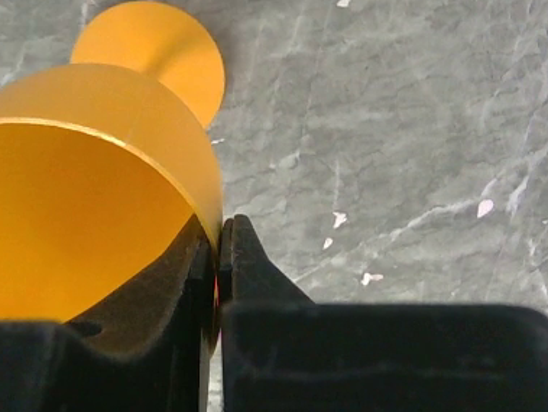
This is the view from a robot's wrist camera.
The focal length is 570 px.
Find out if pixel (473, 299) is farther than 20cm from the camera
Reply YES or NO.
YES.
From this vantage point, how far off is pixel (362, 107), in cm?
28.8cm.
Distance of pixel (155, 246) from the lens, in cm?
18.4cm.
